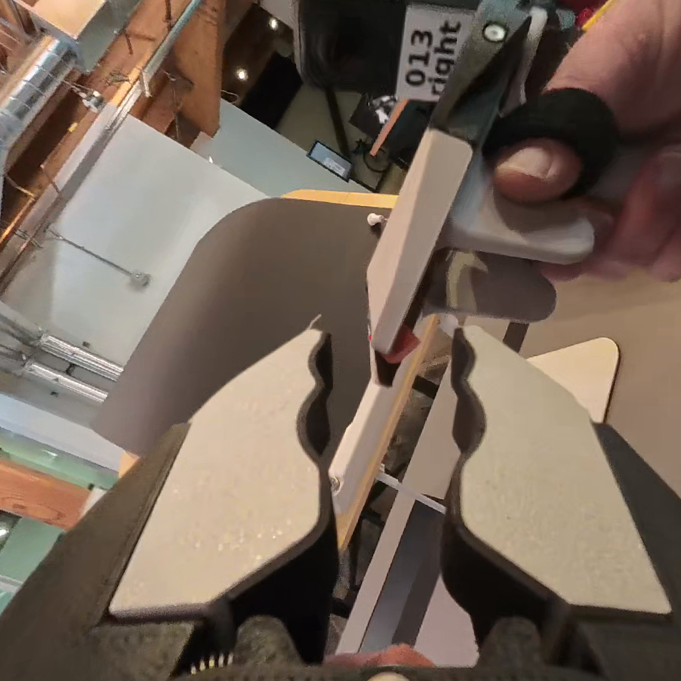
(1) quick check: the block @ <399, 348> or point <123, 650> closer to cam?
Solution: point <123, 650>
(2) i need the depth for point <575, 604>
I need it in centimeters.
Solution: 5.6 centimeters
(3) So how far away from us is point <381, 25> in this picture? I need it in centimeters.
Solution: 20.9 centimeters
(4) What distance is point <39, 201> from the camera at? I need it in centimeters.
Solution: 427.6 centimeters
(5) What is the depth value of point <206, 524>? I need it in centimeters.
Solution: 7.3 centimeters
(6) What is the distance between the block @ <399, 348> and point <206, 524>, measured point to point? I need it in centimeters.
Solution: 7.5 centimeters
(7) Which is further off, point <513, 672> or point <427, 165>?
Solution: point <427, 165>
